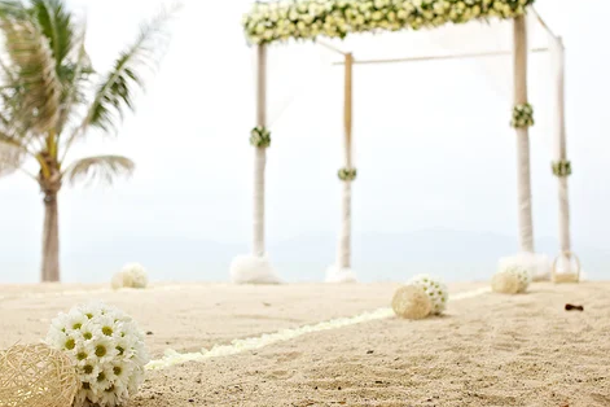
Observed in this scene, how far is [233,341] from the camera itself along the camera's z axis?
12.4ft

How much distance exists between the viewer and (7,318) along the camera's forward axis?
184 inches

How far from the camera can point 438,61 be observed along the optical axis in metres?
9.47

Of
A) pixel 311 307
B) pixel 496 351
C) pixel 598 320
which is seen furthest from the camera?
pixel 311 307

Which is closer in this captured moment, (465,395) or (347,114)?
(465,395)

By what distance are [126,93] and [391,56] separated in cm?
418

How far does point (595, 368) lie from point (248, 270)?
610 cm

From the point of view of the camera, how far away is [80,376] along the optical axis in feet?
7.12

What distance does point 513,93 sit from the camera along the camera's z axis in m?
8.39

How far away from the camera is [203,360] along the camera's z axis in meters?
3.22

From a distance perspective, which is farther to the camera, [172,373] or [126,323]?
[172,373]

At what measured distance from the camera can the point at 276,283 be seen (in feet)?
29.1

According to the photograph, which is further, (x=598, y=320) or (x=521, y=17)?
(x=521, y=17)

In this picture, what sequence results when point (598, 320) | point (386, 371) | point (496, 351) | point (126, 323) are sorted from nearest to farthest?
1. point (126, 323)
2. point (386, 371)
3. point (496, 351)
4. point (598, 320)

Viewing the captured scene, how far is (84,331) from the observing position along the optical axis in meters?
2.20

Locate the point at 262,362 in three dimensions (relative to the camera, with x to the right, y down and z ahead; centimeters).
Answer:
(-18, 68, 314)

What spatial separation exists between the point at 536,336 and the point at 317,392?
5.74 feet

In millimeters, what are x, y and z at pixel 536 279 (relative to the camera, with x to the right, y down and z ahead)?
(2535, 829, 8136)

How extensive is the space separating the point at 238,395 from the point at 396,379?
2.09 ft

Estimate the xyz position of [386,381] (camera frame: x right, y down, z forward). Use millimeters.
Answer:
(298, 653, 2709)

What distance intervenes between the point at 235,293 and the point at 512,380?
4165mm

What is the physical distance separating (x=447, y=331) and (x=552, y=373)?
1.11 m

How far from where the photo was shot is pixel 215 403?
7.70 feet
